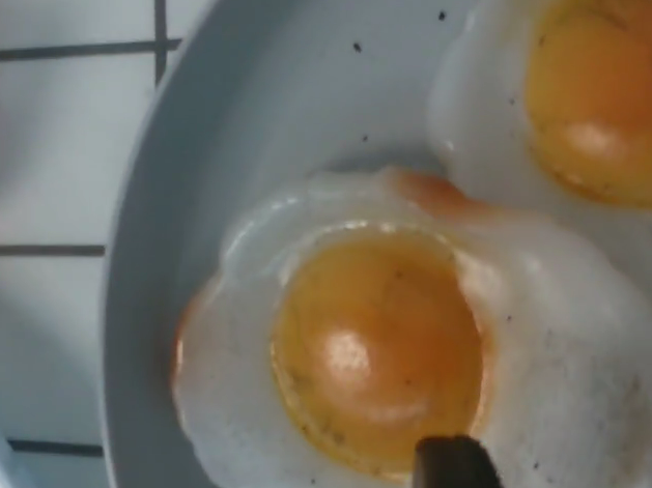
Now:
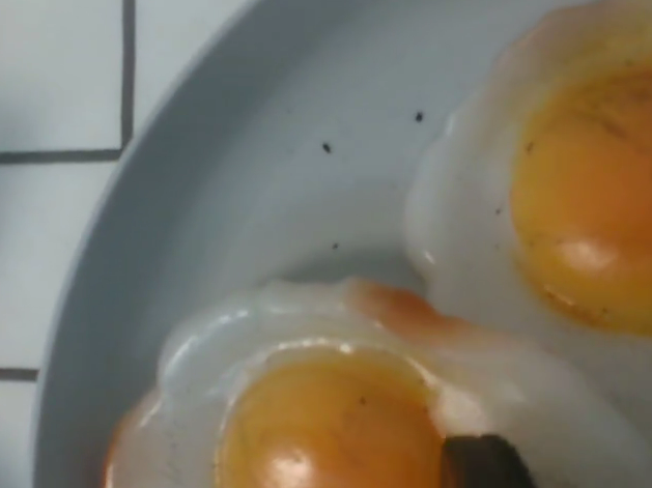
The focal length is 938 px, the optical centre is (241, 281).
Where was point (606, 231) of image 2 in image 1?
[606, 113]
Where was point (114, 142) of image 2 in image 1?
[149, 35]
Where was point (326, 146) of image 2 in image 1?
[356, 46]
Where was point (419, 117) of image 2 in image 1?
[441, 16]
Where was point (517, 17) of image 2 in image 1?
out of view
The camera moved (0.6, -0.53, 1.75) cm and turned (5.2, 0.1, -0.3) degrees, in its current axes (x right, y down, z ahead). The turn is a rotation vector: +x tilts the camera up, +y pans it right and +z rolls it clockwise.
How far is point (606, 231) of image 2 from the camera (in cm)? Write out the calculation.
Match in image 1: (606, 113)
Lens distortion: small
With the camera's turn undone = (606, 113) rotated by (-5.2, -0.1, 0.3) degrees = (600, 202)
Disparity in y = 202 - 231 = -29 px
Pixels from centre = 202 - 281 = -79 px
Depth = (focal length * move down - pixels from centre * move ahead) / disparity = (938 * (-0.53) - (-79) * 1.75) / (-29) = (-497.14 - (-138.25)) / (-29) = -358.89 / (-29) = 12.4 cm
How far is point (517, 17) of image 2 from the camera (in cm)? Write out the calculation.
Match in image 1: out of view, so can't triangulate
Estimated depth ~ 13.7 cm
